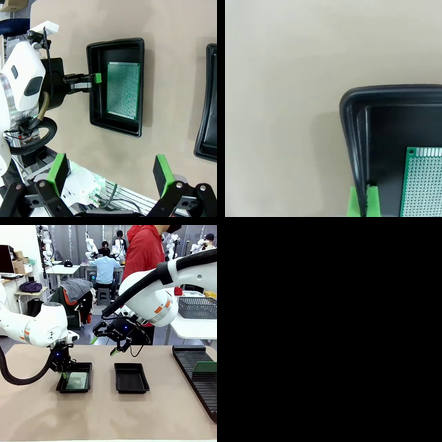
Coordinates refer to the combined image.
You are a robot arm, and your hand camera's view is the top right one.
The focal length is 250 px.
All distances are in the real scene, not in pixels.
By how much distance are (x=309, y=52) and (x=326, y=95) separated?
2.7cm

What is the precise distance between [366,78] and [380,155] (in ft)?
0.164

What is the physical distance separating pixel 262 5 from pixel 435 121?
0.125 metres

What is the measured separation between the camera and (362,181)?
11.9cm

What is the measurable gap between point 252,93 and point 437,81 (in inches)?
4.46

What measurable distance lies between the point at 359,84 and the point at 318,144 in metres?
0.046

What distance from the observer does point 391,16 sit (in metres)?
0.131

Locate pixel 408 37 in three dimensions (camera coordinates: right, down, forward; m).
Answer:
(0.042, -0.041, 0.133)

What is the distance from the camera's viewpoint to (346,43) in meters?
0.138

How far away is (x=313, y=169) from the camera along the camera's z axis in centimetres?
15.8

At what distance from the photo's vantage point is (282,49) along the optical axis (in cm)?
14.2

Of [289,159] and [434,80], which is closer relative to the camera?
[434,80]

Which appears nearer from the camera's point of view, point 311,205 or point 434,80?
point 434,80

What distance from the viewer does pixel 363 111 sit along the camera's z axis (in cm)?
14.2

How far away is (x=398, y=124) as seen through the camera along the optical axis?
14.3 centimetres

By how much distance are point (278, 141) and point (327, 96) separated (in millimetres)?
44

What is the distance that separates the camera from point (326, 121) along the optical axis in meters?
0.150

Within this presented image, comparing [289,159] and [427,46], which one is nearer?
[427,46]

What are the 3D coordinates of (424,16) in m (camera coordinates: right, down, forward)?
(0.051, -0.054, 0.129)

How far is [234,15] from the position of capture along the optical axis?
0.140 metres

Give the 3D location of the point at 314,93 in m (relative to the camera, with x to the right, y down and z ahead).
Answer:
(-0.011, -0.009, 0.146)
